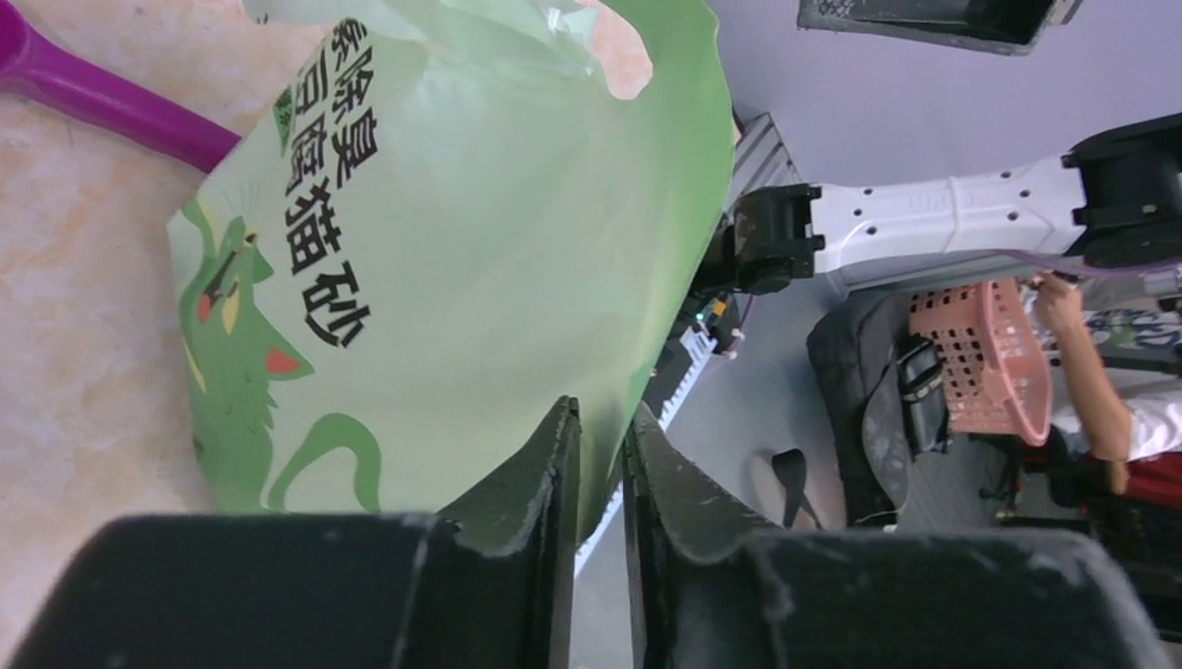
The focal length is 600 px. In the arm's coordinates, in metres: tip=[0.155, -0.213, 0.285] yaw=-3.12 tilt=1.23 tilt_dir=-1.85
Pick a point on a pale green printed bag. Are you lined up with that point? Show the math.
Pale green printed bag: at (441, 236)
Where the gripper would land, going straight down: (600, 412)
Error right in the picture ≈ -0.025 m
Error up in the picture ≈ 0.055 m
Picture right, in the arm's axes = (cos(yaw), sin(yaw)) = (cos(-3.12), sin(-3.12)) = (-1.000, -0.022)
Picture up, in the arm's axes = (-sin(yaw), cos(yaw)) = (0.022, -1.000)
Move = error right · picture right + error up · picture up = -0.025 · (-1.000, -0.022) + 0.055 · (0.022, -1.000) = (0.026, -0.054) m
Goal = tip + move = (0.155, -0.213) + (0.026, -0.054) = (0.181, -0.267) m
Distance to move = √(0.026² + (-0.054)²) = 0.060 m
Lined up (within 0.02 m)? 0.060 ≥ 0.02, so no
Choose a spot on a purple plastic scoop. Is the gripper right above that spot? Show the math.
Purple plastic scoop: at (46, 75)
Where the gripper would land, going straight down: (600, 412)
Error right in the picture ≈ -0.138 m
Error up in the picture ≈ 0.161 m
Picture right, in the arm's axes = (cos(yaw), sin(yaw)) = (cos(-3.12), sin(-3.12)) = (-1.000, -0.022)
Picture up, in the arm's axes = (-sin(yaw), cos(yaw)) = (0.022, -1.000)
Move = error right · picture right + error up · picture up = -0.138 · (-1.000, -0.022) + 0.161 · (0.022, -1.000) = (0.142, -0.158) m
Goal = tip + move = (0.155, -0.213) + (0.142, -0.158) = (0.297, -0.371) m
Distance to move = √(0.142² + (-0.158)²) = 0.212 m
Lined up (within 0.02 m)? 0.212 ≥ 0.02, so no
